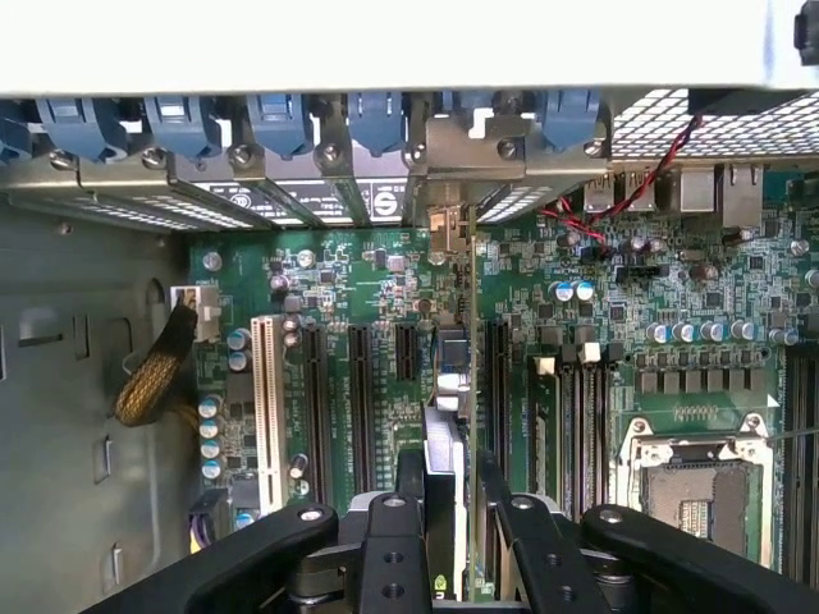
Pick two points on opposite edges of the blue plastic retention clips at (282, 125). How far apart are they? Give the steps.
Actual size ≈ 1.1 cm
Endpoints: (253, 130), (304, 122)
Size in pixels = √((304 - 253)² + (130 - 122)²) = 52 px
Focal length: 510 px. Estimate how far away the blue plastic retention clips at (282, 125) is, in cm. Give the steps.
Depth = focal length × actual size / size in pixels = 510 × 1.1 / 52 = 10.8 cm
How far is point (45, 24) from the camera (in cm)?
7.1
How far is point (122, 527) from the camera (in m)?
0.176
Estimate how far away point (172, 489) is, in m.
0.211
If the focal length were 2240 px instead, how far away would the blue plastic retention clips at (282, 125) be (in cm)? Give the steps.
Depth = focal length × actual size / size in pixels = 2240 × 1.1 / 52 = 47.4 cm
